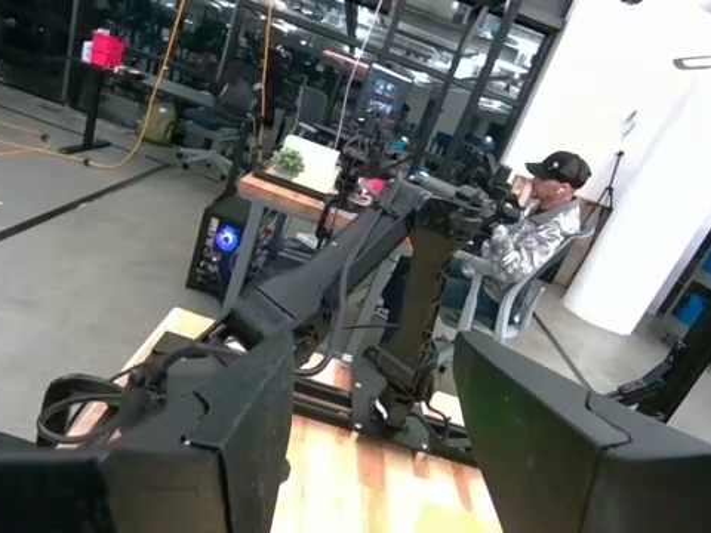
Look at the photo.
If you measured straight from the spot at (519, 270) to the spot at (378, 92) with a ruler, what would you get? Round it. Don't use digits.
Five feet.
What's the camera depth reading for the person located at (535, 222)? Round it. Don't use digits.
Seven feet.
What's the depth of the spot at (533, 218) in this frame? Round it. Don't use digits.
Seven feet.
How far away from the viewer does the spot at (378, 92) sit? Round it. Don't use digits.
Eleven feet.
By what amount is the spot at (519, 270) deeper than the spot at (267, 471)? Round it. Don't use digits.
Seven feet.
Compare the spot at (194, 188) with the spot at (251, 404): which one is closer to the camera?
The spot at (251, 404).
